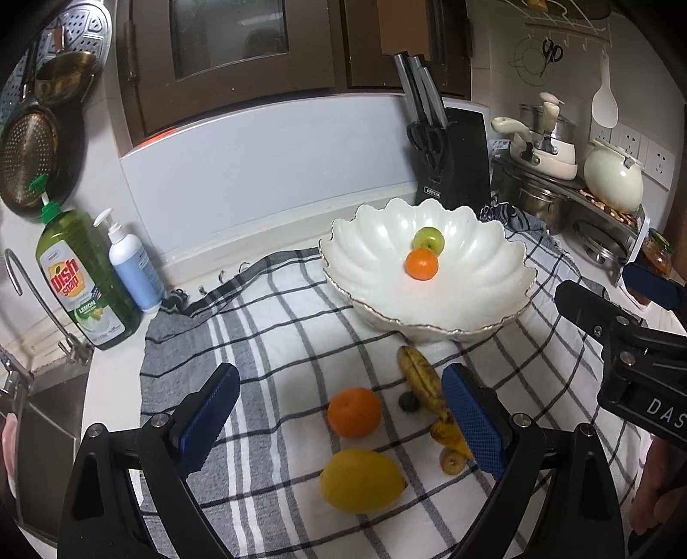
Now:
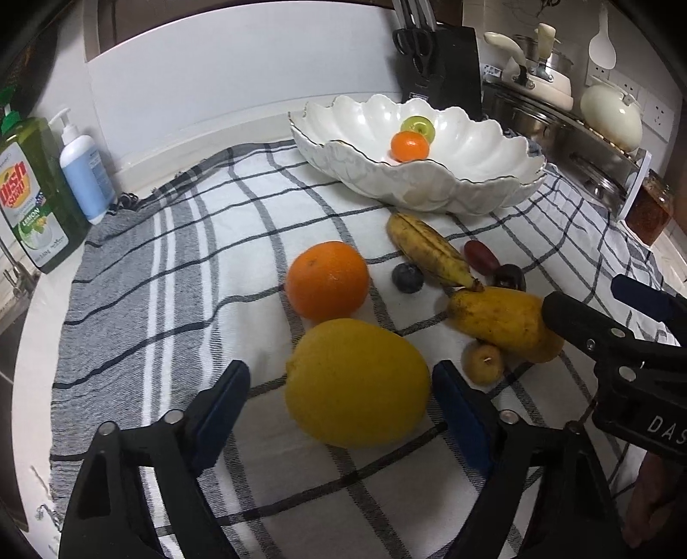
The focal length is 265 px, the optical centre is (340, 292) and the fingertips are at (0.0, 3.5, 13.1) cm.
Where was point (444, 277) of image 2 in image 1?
[431, 409]
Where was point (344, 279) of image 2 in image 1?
[365, 415]
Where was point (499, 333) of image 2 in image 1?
[459, 449]
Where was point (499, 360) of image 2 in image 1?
[460, 462]
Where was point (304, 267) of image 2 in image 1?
[340, 407]
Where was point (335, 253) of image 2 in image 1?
[360, 400]
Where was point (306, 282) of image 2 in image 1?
[341, 417]
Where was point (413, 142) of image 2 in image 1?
[424, 262]
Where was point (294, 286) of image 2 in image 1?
[333, 418]
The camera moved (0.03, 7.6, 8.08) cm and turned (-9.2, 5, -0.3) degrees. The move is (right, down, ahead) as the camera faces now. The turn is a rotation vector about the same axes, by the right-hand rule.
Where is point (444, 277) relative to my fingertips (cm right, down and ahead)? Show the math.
In image 1: (431, 409)
Lens distortion: too large to triangulate
Depth by eye ≈ 14.1 cm
Right of the camera ≈ 5.9 cm
Down from the camera ≈ -0.9 cm
Offset = (right, down, depth) - fingertips = (5.9, -0.9, 14.1) - (0.0, 3.5, 13.1) = (5.9, -4.4, 1.0) cm
Would the fingertips close on that exact spot? no
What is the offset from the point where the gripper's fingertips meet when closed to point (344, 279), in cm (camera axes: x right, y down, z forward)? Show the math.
In image 1: (365, 415)
Lens distortion: too large to triangulate
Depth by eye ≈ 13.6 cm
Right of the camera = (x - centre x) × depth / focal length = (344 - 340) × 13.6 / 265 = 0.2 cm
Down from the camera = (y - centre y) × depth / focal length = (279 - 292) × 13.6 / 265 = -0.7 cm
Offset = (right, down, depth) - fingertips = (0.2, -0.7, 13.6) - (0.0, 3.5, 13.1) = (0.2, -4.2, 0.5) cm
Would the fingertips close on that exact spot? no
